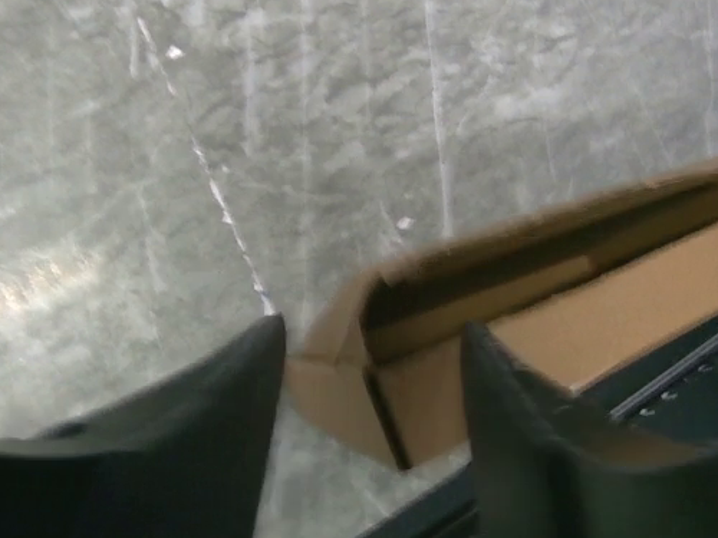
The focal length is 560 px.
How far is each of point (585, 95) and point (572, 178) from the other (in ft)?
0.191

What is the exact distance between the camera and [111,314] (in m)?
0.257

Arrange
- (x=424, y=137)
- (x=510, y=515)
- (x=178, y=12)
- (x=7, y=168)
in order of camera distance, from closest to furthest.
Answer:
(x=510, y=515) < (x=7, y=168) < (x=178, y=12) < (x=424, y=137)

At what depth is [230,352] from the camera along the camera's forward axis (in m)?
0.117

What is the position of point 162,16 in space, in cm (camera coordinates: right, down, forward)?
(-9.5, -12.3, 27.6)

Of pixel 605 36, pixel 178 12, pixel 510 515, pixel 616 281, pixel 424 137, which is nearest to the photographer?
pixel 510 515

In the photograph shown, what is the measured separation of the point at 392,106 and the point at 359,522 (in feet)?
0.720

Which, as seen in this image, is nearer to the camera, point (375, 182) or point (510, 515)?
point (510, 515)

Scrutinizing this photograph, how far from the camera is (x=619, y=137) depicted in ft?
1.175

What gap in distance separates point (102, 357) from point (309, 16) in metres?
0.200

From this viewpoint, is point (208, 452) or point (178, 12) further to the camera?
point (178, 12)

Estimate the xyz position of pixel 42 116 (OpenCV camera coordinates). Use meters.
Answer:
(-0.141, -0.068, 0.256)

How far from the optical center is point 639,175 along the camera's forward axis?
14.20 inches

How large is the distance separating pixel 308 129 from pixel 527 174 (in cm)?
13.5

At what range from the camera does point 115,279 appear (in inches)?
10.20

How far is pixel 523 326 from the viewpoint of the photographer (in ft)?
0.546

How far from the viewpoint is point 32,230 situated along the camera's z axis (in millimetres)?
251

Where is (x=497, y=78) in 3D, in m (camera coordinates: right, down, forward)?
(0.084, -0.115, 0.333)

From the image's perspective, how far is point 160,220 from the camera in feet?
0.876

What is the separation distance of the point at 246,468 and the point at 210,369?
2.0 centimetres

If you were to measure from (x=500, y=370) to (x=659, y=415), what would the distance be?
0.992ft

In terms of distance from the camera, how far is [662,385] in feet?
1.155

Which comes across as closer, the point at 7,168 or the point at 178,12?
the point at 7,168
